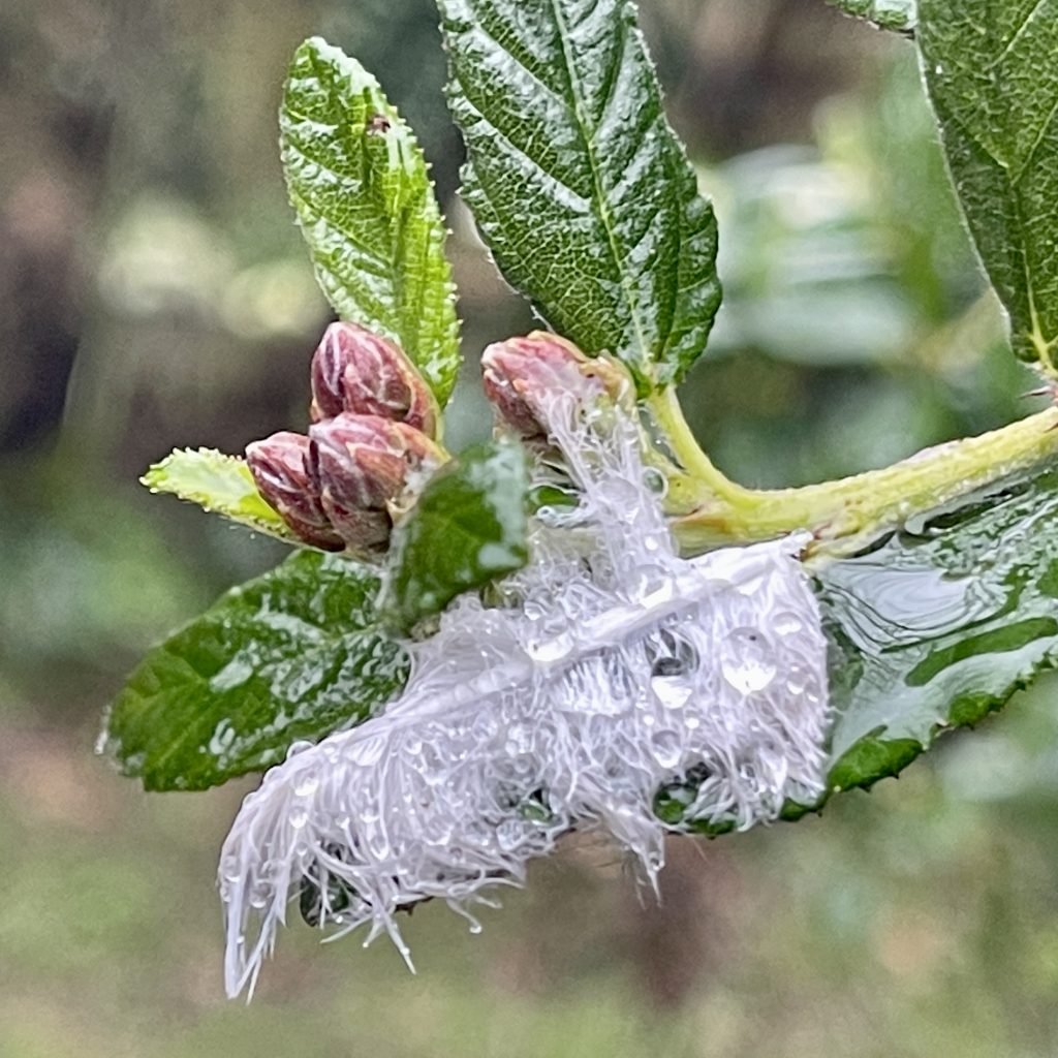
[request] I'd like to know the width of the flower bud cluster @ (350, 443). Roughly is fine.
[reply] 1 cm
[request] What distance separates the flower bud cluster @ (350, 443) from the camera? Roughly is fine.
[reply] 10 cm
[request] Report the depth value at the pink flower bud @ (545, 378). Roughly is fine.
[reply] 11 cm
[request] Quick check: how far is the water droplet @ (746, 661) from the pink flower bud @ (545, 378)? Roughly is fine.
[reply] 2 cm
